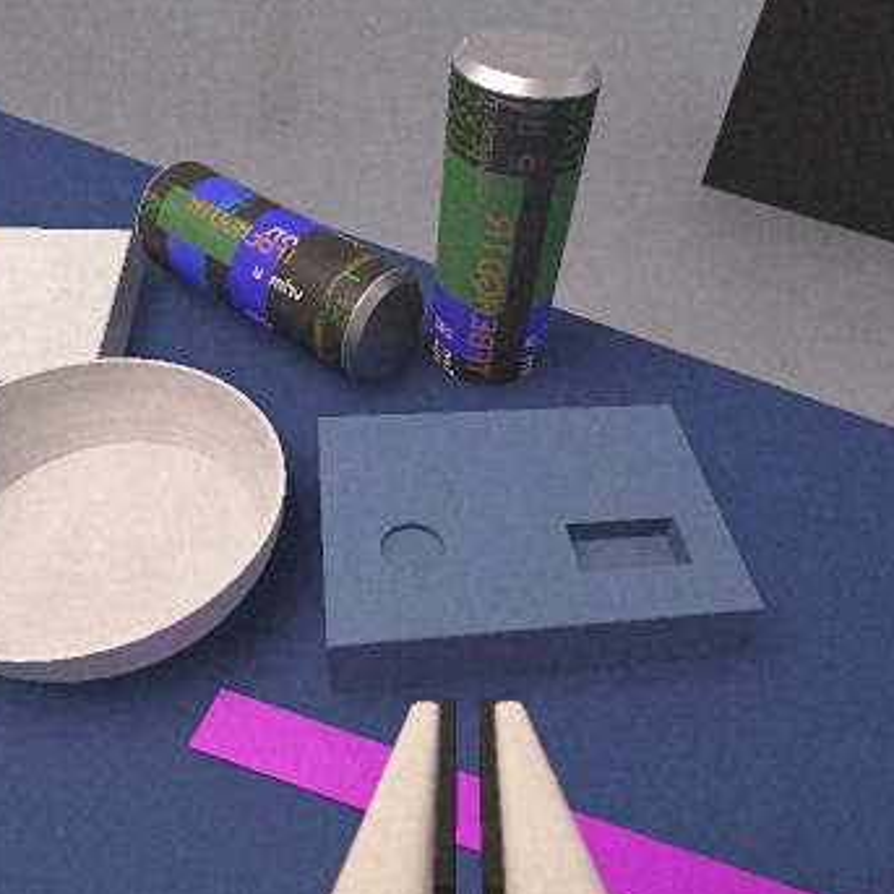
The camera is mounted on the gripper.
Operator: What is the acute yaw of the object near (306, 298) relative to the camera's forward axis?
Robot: 58 deg
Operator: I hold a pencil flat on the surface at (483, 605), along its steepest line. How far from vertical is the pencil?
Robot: 90 deg
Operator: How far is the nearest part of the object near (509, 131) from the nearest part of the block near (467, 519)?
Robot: 45 mm
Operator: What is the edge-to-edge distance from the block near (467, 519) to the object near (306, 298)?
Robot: 40 mm
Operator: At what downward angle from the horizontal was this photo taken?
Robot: 46 deg
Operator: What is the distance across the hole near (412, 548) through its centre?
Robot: 21 mm
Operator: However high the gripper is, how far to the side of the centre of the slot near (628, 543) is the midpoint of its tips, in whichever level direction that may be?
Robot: 126 mm
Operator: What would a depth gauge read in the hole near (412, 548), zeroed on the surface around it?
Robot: 4 mm
